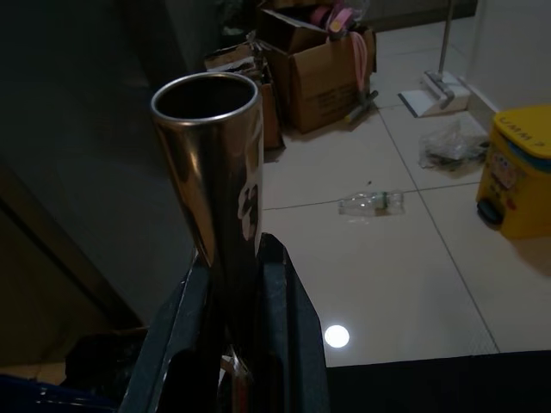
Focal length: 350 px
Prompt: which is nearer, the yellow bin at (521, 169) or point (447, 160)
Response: The yellow bin at (521, 169)

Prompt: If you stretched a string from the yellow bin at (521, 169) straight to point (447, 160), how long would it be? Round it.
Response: Approx. 34 centimetres

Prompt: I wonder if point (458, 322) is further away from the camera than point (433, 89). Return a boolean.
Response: False

